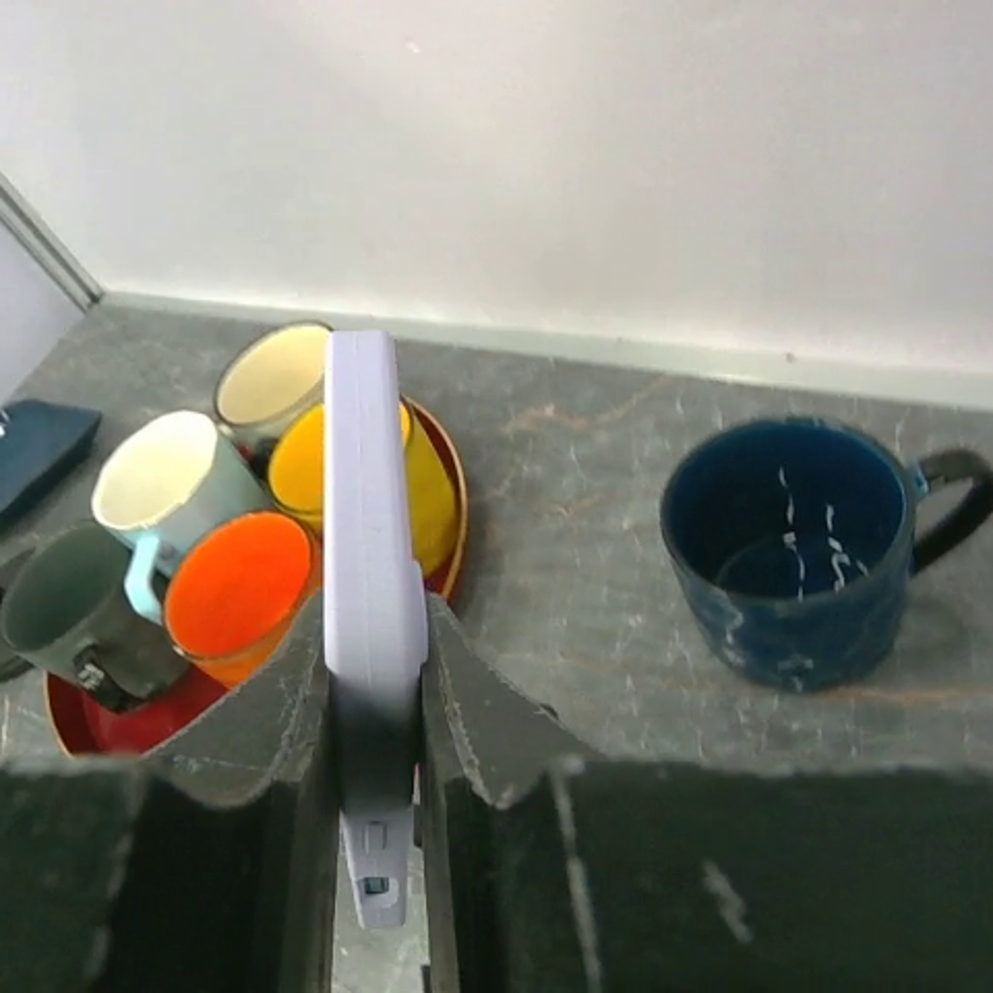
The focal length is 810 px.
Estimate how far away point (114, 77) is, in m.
0.62
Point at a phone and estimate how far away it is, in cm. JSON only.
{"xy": [367, 497], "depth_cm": 11.5}
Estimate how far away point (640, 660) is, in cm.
38.4
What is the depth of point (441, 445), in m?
0.49
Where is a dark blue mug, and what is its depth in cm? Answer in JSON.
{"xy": [811, 549], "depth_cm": 35.8}
